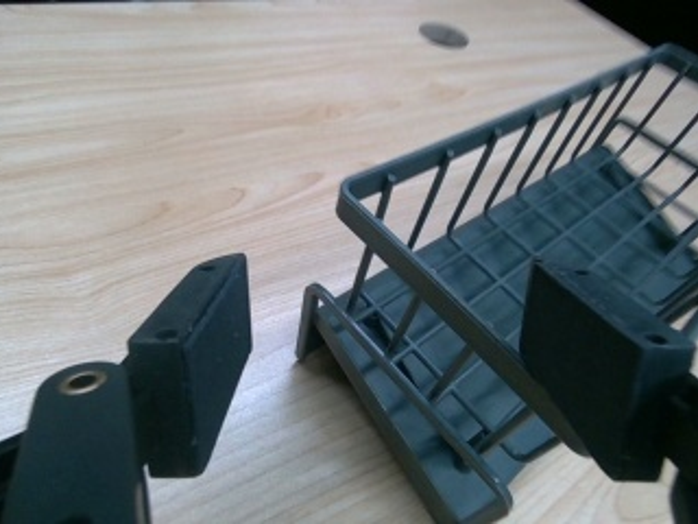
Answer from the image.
Operator: Which of the spot at pixel (550, 293) and the spot at pixel (214, 53) is at the front, depth-wise?
Robot: The spot at pixel (550, 293).
Operator: Which of the spot at pixel (424, 73) and the spot at pixel (75, 33) is at the front, depth-wise?
Robot: The spot at pixel (75, 33).
Operator: Which of the spot at pixel (269, 472) and the spot at pixel (498, 64) is at the front, depth-wise?
Robot: The spot at pixel (269, 472).
Operator: What's the distance to the spot at pixel (225, 228) from the camera position? A rough figure will do.
Robot: 0.25 meters.
Operator: Taking depth into account, what's the distance between the spot at pixel (550, 293) and the spot at pixel (269, 472)? A rough figure will do.
Robot: 0.14 meters.
Operator: What distance separates the spot at pixel (424, 73) from the spot at pixel (214, 53)? A rough figure will do.
Robot: 0.17 meters.
